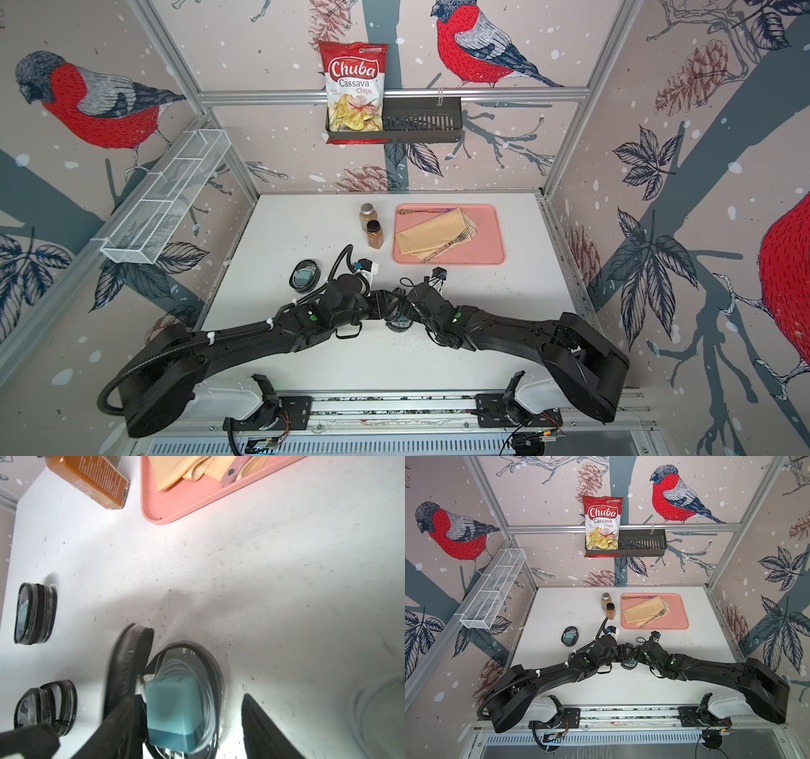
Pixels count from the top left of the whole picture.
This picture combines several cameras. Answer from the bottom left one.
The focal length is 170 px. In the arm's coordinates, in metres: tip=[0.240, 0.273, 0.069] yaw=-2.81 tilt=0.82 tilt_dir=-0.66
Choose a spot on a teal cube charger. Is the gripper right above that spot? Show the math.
Teal cube charger: at (172, 708)
Spot straight below the gripper: (220, 684)
Gap right in the picture ≈ -0.028 m
Gap up in the picture ≈ -0.015 m
Picture right, in the arm's axes = (cos(yaw), sin(yaw)) = (cos(-2.81), sin(-2.81)) = (-0.946, -0.326)
Picture up, in the arm's axes = (-sin(yaw), cos(yaw)) = (0.326, -0.946)
Move = gap right × picture right + gap up × picture up = -0.028 × (-0.946, -0.326) + (-0.015) × (0.326, -0.946) = (0.022, 0.023) m
New position = tip + move = (0.240, 0.273) + (0.022, 0.023) = (0.262, 0.296) m
Distance to move = √(0.022² + 0.023²) = 0.032 m
Lined up (within 0.02 m)? 0.032 ≥ 0.02, so no
